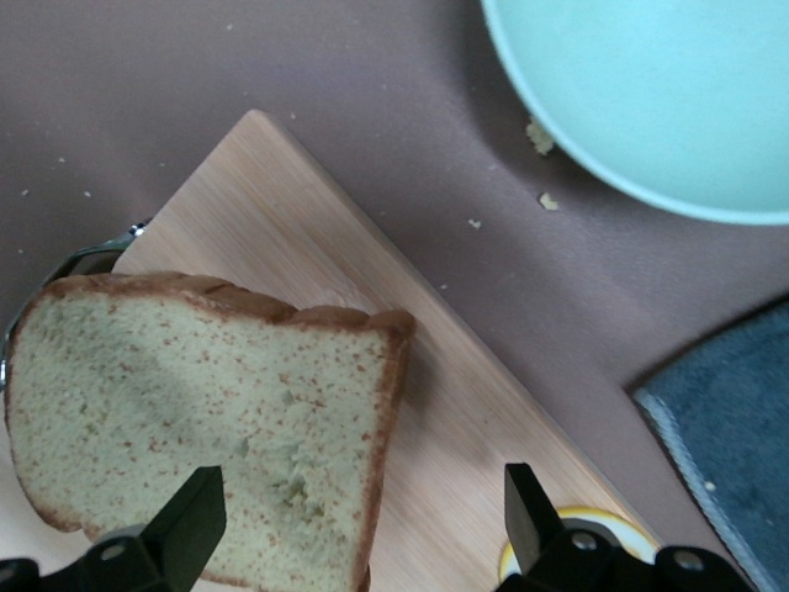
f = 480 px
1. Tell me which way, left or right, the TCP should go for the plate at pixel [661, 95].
Pretty sure it's right.
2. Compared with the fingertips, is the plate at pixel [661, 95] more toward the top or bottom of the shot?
The plate at pixel [661, 95] is nearer the top of the shot than the fingertips.
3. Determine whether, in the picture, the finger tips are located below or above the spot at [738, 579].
In the picture, the finger tips are above the spot at [738, 579].
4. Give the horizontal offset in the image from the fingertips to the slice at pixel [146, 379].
Around 3.1 in to the left.
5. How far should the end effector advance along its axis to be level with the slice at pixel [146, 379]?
0.3 in along the approach axis.
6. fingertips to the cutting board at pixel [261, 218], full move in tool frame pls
In the end effector's own frame, reaching the cutting board at pixel [261, 218] takes a move of 1.5 in to the left, 3.4 in up and 0.6 in forward.
